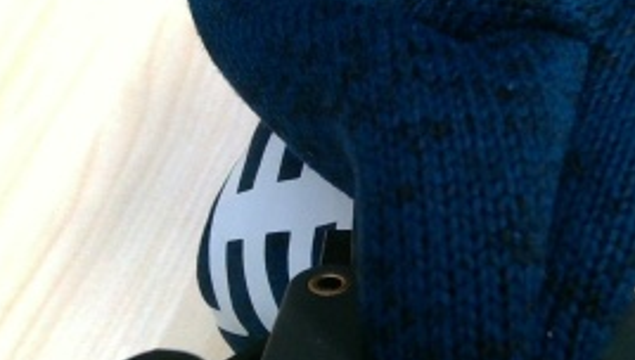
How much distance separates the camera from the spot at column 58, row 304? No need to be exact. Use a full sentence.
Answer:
Looking through the camera, the spot at column 58, row 304 is about 290 mm away.
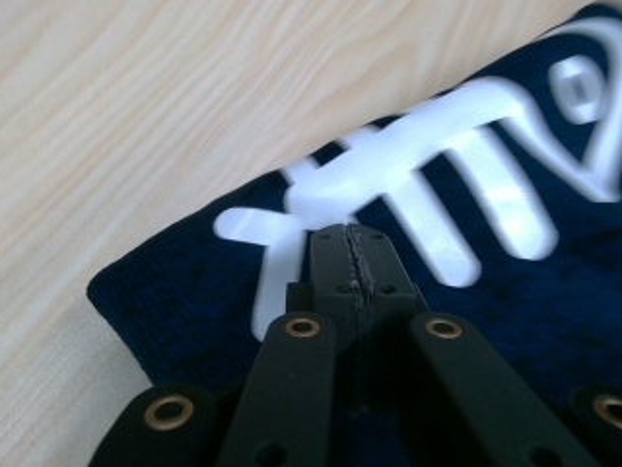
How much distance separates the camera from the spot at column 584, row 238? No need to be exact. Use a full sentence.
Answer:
Looking through the camera, the spot at column 584, row 238 is about 172 mm away.
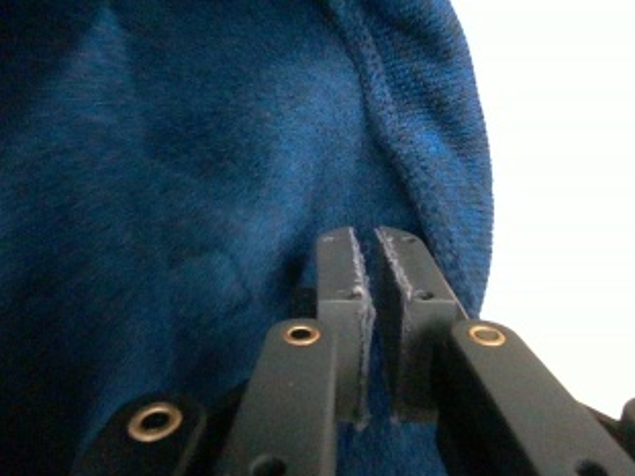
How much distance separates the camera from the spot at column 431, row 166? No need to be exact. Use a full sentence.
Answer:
Looking through the camera, the spot at column 431, row 166 is about 108 mm away.
